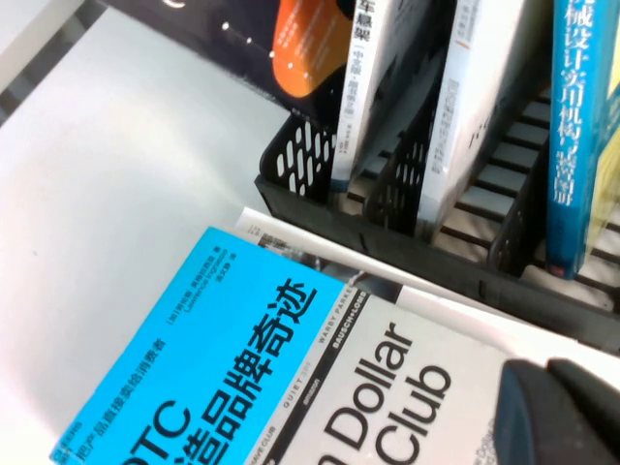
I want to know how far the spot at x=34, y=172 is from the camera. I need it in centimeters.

58.1 cm.

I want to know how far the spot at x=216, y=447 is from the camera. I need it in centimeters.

32.9 cm.

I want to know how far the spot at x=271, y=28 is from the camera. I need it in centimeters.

31.7 cm.

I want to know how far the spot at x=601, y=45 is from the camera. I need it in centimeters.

24.3 cm.

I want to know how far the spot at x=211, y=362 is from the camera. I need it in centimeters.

35.5 cm.

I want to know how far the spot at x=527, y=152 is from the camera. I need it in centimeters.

47.6 cm.

